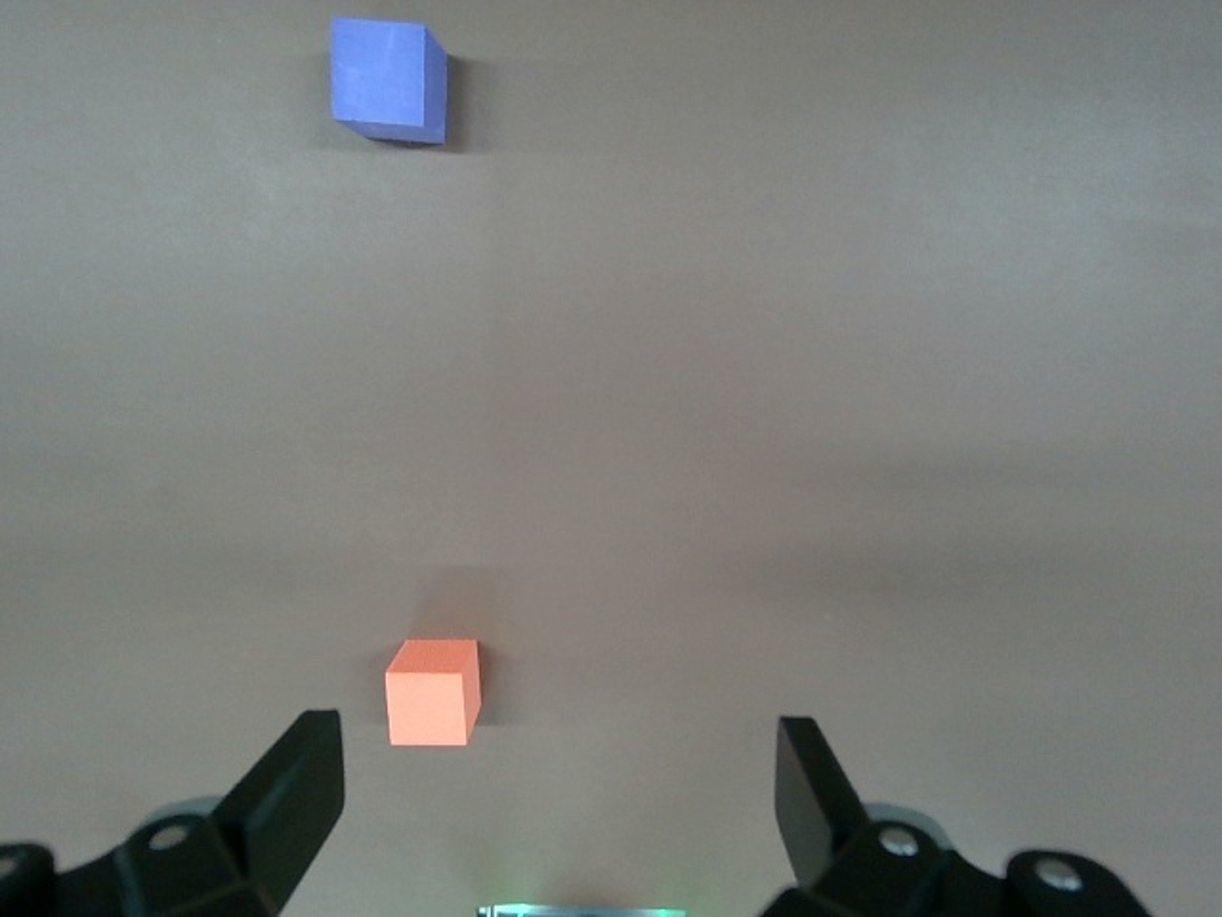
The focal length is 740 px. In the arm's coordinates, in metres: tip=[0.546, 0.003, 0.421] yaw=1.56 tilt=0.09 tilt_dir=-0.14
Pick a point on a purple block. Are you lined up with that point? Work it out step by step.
Purple block: pixel (388, 79)
Where the gripper would land: (602, 426)
Gap right in the picture ≈ -0.133 m
Gap up in the picture ≈ 0.237 m
Picture right, in the arm's axes = (cos(yaw), sin(yaw)) = (cos(1.56), sin(1.56)) = (0.011, 1.000)
Picture up, in the arm's axes = (-sin(yaw), cos(yaw)) = (-1.000, 0.011)
Move = gap right × picture right + gap up × picture up = -0.133 × (0.011, 1.000) + 0.237 × (-1.000, 0.011) = (-0.238, -0.130) m
New position = tip + move = (0.546, 0.003) + (-0.238, -0.130) = (0.308, -0.127) m
Distance to move = √((-0.238)² + (-0.130)²) = 0.271 m
Lined up (within 0.02 m)? 0.271 ≥ 0.02, so no
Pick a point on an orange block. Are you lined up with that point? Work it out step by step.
Orange block: pixel (430, 692)
Where the gripper would land: (602, 426)
Gap right in the picture ≈ -0.135 m
Gap up in the picture ≈ -0.197 m
Picture right, in the arm's axes = (cos(yaw), sin(yaw)) = (cos(1.56), sin(1.56)) = (0.011, 1.000)
Picture up, in the arm's axes = (-sin(yaw), cos(yaw)) = (-1.000, 0.011)
Move = gap right × picture right + gap up × picture up = -0.135 × (0.011, 1.000) + (-0.197) × (-1.000, 0.011) = (0.196, -0.137) m
New position = tip + move = (0.546, 0.003) + (0.196, -0.137) = (0.742, -0.134) m
Distance to move = √(0.196² + (-0.137)²) = 0.239 m
Lined up (within 0.02 m)? 0.239 ≥ 0.02, so no
